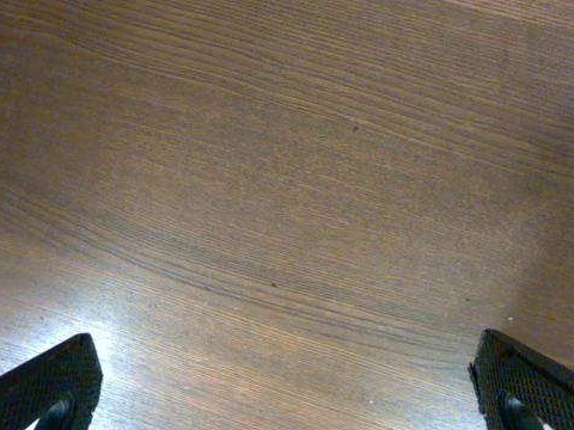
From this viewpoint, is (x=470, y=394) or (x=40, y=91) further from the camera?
(x=40, y=91)

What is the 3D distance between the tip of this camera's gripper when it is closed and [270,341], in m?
0.24

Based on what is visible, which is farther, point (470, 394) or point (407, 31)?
point (470, 394)

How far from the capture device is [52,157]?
0.34 m

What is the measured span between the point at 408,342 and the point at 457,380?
5.0cm

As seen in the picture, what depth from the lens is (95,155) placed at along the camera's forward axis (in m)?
0.33

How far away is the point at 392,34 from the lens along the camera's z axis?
29.2cm

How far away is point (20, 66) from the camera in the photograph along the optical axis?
0.33 m

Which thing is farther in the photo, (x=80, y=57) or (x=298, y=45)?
(x=80, y=57)

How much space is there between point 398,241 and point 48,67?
1.075 ft

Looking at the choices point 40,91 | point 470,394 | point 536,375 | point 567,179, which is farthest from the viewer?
point 40,91

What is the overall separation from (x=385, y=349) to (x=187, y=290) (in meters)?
0.17

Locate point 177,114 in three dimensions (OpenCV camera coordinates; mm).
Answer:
(-90, -83, 320)

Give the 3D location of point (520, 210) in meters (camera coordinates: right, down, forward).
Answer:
(0.178, -0.003, 0.292)

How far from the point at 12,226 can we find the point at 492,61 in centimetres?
42.3

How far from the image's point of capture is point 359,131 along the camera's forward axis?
0.30 meters

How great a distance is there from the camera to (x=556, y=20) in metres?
0.28

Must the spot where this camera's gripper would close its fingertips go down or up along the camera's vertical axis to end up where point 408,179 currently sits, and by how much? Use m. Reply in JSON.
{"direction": "up", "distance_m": 0.061}

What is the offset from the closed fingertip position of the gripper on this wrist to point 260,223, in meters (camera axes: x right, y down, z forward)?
(-0.022, -0.027, 0.224)

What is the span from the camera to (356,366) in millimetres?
321

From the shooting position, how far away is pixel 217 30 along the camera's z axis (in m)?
0.31

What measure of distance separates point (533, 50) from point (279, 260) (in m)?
0.25

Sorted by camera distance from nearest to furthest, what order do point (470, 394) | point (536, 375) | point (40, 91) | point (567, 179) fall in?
1. point (536, 375)
2. point (567, 179)
3. point (470, 394)
4. point (40, 91)

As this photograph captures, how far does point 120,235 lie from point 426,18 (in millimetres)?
302

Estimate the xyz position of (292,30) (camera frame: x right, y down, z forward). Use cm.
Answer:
(0.4, -14.4, 30.1)

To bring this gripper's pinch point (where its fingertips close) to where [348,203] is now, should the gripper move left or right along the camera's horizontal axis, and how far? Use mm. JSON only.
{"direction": "right", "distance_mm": 49}

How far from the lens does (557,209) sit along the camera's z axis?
0.947 ft
